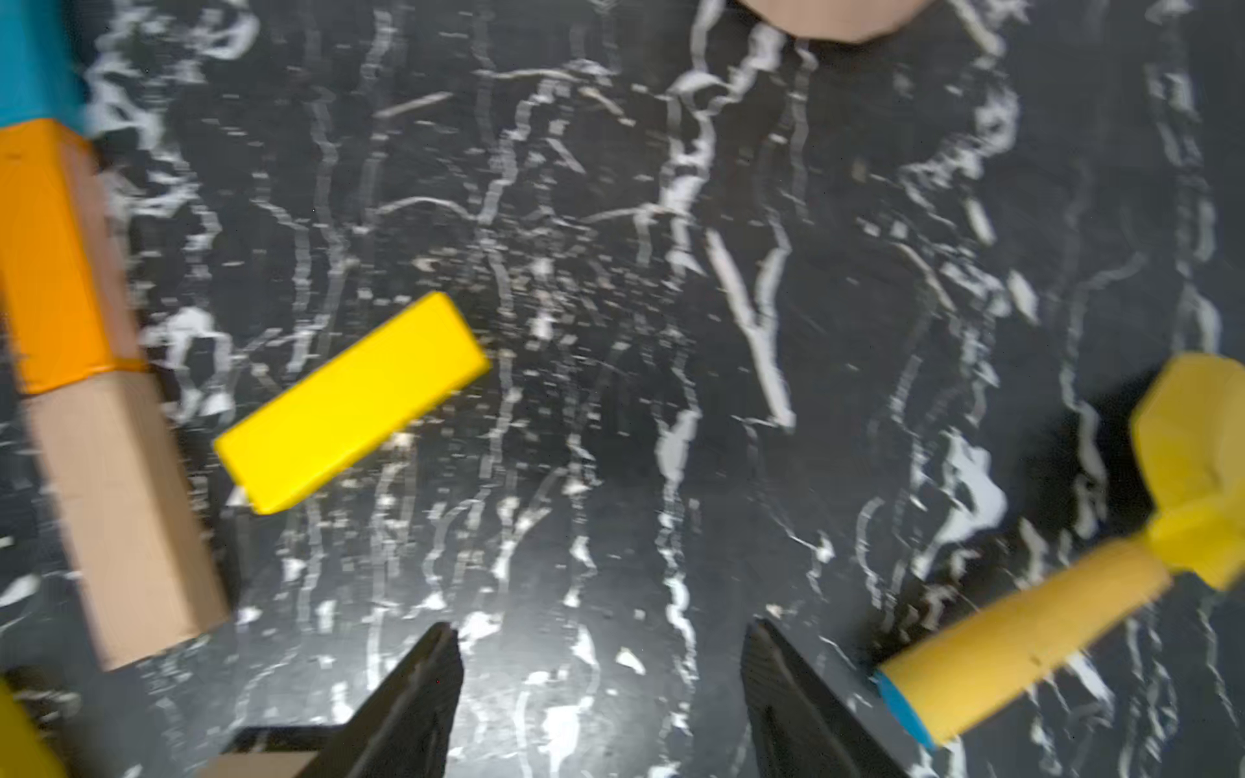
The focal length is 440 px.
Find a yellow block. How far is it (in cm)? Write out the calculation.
Pixel: (350, 404)
Endpoints: (236, 484), (467, 327)
Span in the image = √((467 - 236)² + (484 - 327)²) = 279 px
Physical span ≈ 9.2 cm
Depth = focal length · physical span / span in the image = 440 · 9.2 / 279 = 14.5 cm
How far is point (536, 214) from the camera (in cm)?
17.4
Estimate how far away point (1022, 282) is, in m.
0.19
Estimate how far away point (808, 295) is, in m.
0.18
